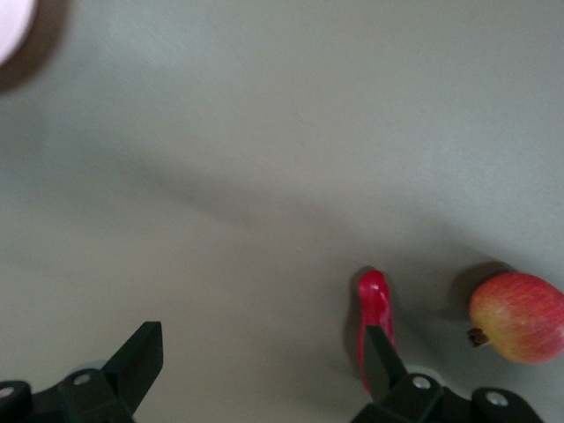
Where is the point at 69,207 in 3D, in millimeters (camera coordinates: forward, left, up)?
(326, 208, 8)

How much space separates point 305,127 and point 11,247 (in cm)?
31.3

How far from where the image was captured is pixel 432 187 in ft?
1.028

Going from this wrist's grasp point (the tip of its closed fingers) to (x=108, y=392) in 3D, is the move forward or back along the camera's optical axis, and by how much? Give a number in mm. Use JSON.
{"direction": "back", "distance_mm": 67}

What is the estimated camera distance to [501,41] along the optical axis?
281 mm

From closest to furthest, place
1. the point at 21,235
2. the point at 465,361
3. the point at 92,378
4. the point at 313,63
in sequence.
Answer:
the point at 92,378, the point at 313,63, the point at 21,235, the point at 465,361

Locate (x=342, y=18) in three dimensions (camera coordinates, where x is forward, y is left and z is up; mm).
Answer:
(279, -47, 162)

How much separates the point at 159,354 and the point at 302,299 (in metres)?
0.212

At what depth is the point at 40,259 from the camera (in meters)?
0.341

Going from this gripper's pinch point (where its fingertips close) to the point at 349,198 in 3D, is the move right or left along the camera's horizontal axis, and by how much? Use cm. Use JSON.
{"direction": "right", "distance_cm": 7.0}

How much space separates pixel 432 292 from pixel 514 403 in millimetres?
262

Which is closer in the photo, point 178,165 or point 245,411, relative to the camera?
point 178,165

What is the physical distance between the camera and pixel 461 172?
30.9 cm

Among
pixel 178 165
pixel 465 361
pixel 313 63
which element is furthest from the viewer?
pixel 465 361

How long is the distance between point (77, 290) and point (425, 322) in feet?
1.181

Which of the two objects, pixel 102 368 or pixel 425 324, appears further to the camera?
pixel 425 324

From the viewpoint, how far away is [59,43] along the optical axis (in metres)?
0.288

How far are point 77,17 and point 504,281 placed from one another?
0.434m

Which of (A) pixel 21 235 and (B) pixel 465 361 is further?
(B) pixel 465 361

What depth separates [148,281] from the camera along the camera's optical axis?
13.56 inches

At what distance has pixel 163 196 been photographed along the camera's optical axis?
1.055 ft

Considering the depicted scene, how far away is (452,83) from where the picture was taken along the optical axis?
290 mm

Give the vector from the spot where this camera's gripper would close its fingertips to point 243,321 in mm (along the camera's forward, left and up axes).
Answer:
(190, 32, -48)

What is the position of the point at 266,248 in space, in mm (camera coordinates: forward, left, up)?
(333, 18, -33)

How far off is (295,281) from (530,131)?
0.827ft

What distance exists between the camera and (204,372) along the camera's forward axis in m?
0.372

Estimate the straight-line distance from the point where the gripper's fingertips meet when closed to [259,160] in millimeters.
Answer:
185
